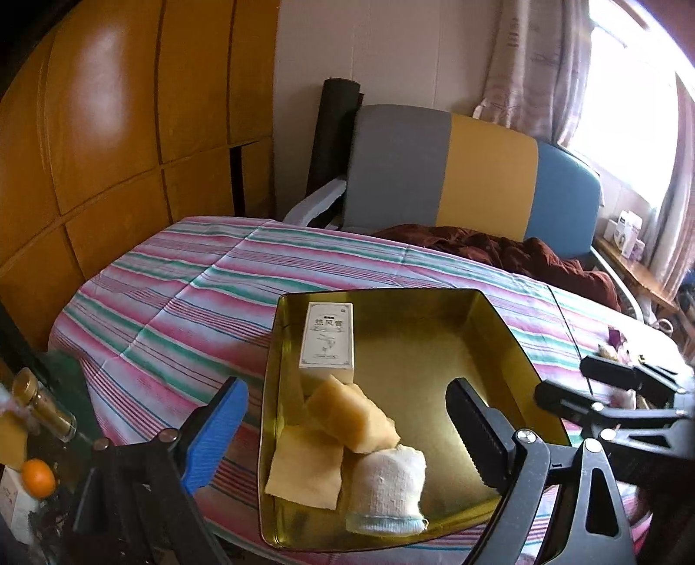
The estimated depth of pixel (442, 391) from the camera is 0.277m.
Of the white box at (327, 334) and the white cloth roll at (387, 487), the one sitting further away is the white box.
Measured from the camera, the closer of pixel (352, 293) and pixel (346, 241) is pixel (352, 293).
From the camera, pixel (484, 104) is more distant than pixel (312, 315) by 0.522m.
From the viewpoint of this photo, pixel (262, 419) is 0.192m away.
